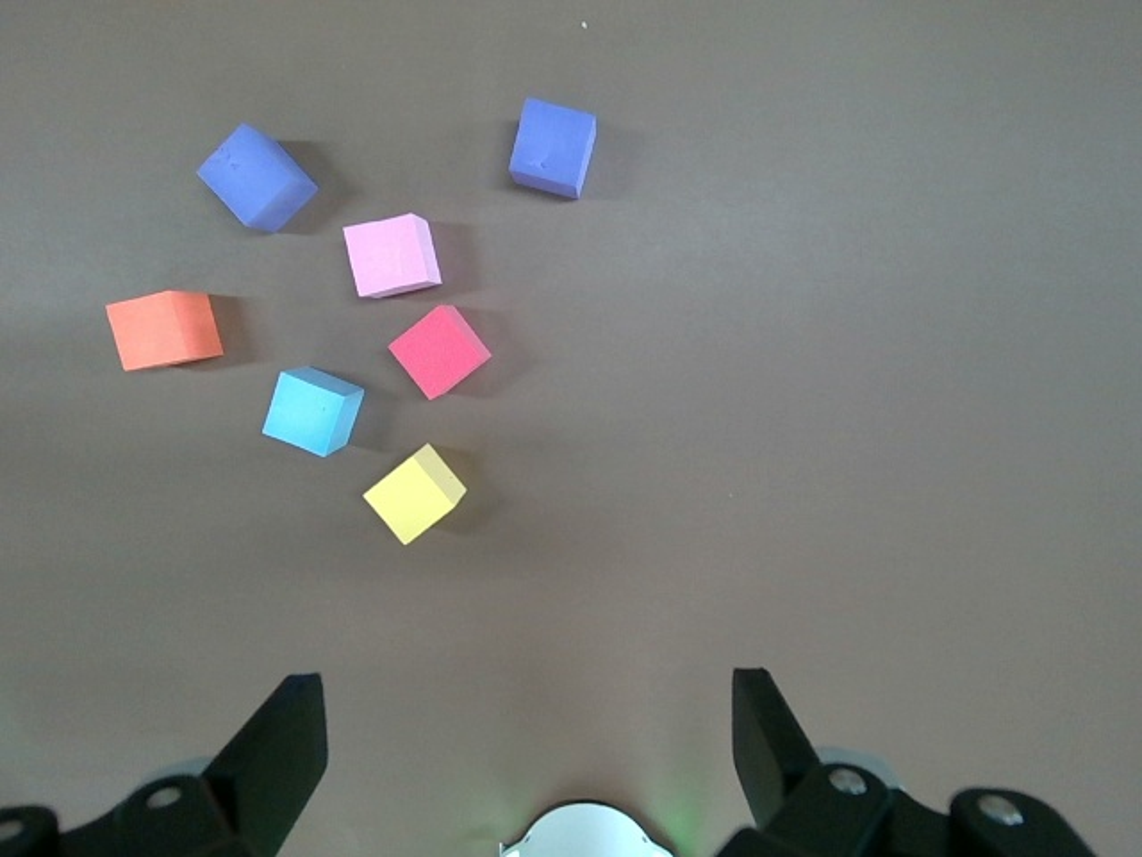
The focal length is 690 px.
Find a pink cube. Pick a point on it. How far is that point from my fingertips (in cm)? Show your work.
Where the fingertips would meet: pixel (529, 683), depth ≈ 16.4 cm
Pink cube: pixel (438, 349), depth ≈ 60.1 cm
Forward = object depth - fingertip depth = 60.1 - 16.4 = 43.7 cm
Right of the fingertips ≈ -10.8 cm
Down from the fingertips ≈ -13.1 cm
Distance = √(forward² + right² + down²) = √(43.7² + (-10.8)² + (-13.1)²) = 46.9 cm
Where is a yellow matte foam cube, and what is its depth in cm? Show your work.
Position in the image: (422, 490)
Edge pixels: (384, 520), (448, 468)
Apparent span = √((448 - 384)² + (520 - 468)²) = 82 px
Real span ≈ 7.5 cm
Distance from the camera = focal length · real span / apparent span = 690 · 7.5 / 82 = 63.1 cm
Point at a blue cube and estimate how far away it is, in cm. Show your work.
Position in the image: (252, 174)
Edge pixels: (229, 207), (285, 152)
Apparent span = √((285 - 229)² + (207 - 152)²) = 78 px
Real span ≈ 6.8 cm
Distance from the camera = focal length · real span / apparent span = 690 · 6.8 / 78 = 60.2 cm
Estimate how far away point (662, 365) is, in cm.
65.6
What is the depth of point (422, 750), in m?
0.73
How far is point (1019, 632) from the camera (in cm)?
68.9
